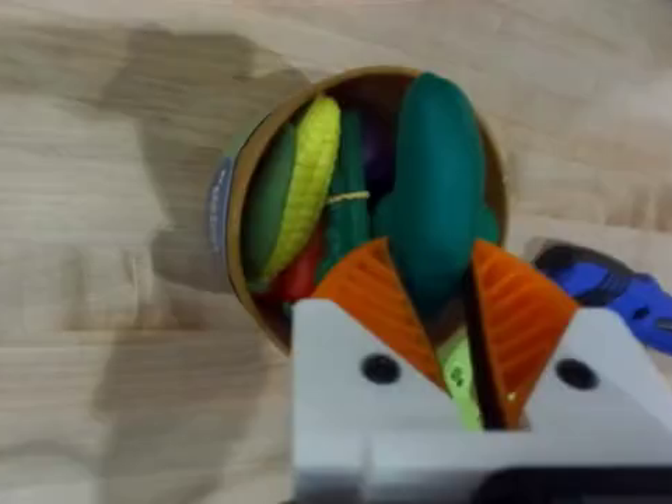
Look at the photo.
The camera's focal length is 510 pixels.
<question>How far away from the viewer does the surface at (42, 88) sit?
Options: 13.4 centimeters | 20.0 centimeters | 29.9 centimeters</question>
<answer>20.0 centimeters</answer>
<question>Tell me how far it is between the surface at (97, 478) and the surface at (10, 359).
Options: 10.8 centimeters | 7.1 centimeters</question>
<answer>7.1 centimeters</answer>
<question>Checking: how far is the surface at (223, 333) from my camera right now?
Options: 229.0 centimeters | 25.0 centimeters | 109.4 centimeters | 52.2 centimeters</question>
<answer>25.0 centimeters</answer>
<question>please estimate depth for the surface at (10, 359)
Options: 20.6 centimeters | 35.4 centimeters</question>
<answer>20.6 centimeters</answer>
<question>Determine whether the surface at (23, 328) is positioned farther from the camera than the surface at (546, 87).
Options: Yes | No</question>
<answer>No</answer>
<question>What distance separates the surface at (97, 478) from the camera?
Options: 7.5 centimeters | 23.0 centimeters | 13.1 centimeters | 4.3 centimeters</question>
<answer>23.0 centimeters</answer>
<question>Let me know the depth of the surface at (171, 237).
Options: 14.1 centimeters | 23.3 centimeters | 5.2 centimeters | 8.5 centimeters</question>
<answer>23.3 centimeters</answer>
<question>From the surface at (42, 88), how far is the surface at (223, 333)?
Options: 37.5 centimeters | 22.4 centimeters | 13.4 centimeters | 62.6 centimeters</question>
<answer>13.4 centimeters</answer>
